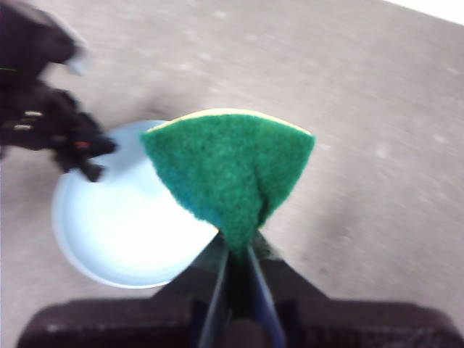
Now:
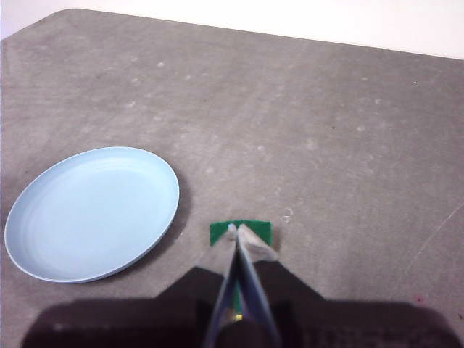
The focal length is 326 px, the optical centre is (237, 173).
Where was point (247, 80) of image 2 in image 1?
[318, 51]
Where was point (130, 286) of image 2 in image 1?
hidden
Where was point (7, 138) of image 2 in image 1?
hidden
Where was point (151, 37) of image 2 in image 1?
out of view
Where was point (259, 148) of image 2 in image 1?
[324, 146]
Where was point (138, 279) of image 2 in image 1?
hidden
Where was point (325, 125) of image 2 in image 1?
[402, 128]
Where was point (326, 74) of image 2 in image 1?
[410, 57]
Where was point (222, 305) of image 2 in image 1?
on the gripper
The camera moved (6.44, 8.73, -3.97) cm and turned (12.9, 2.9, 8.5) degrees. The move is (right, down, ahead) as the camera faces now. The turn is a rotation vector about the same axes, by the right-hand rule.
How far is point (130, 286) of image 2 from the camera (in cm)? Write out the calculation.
In image 1: hidden, so can't triangulate
Depth ≈ 35.0 cm
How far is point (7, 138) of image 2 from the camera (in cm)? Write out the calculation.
In image 1: hidden, so can't triangulate
Depth ≈ 53.1 cm
